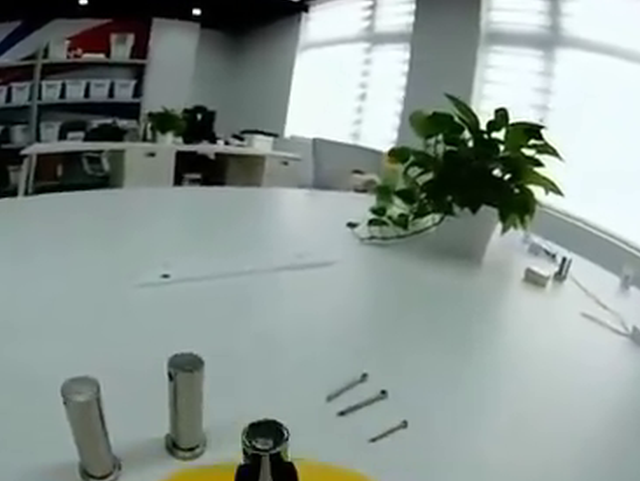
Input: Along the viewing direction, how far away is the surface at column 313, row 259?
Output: ~22.2 in
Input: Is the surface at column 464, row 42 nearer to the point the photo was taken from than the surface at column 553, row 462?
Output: Nope
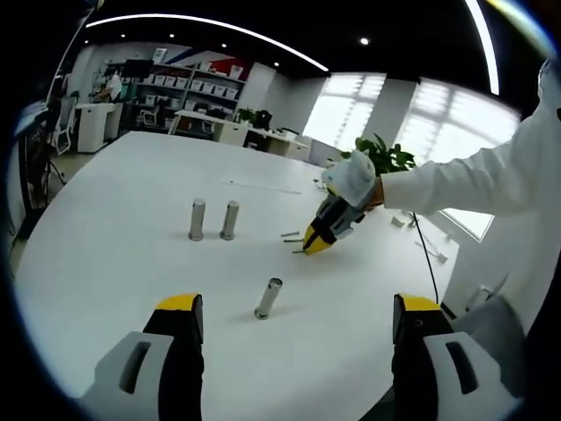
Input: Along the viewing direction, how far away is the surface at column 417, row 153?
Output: ~78.6 in
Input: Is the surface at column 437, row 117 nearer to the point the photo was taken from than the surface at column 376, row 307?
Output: Nope
